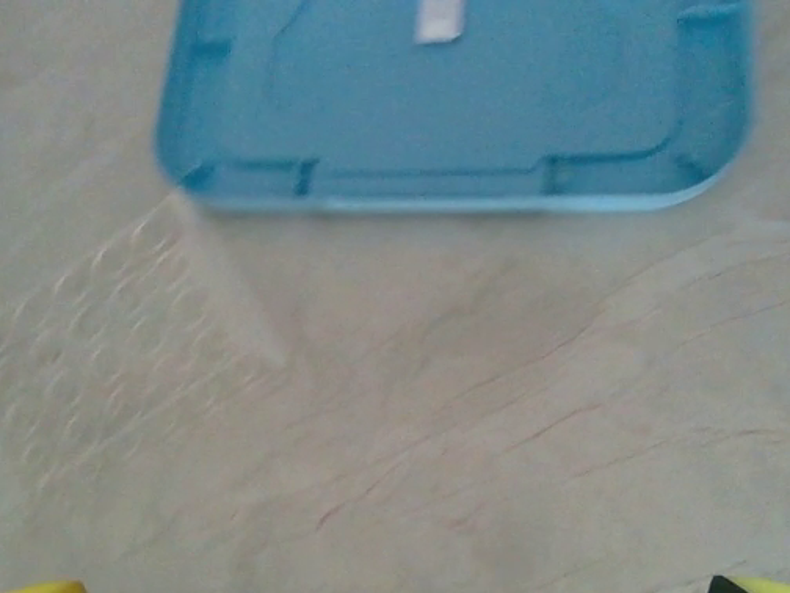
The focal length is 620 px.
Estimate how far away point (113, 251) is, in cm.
27.9
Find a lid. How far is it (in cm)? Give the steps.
Position in the image: (303, 102)
Edges: (162, 105), (750, 105)
Apparent size = 750 - 162 = 588 px
True size ≈ 24.5 cm
Depth = focal length * true size / apparent size = 620 * 24.5 / 588 = 25.8 cm
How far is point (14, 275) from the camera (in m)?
0.288
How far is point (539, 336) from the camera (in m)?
0.235
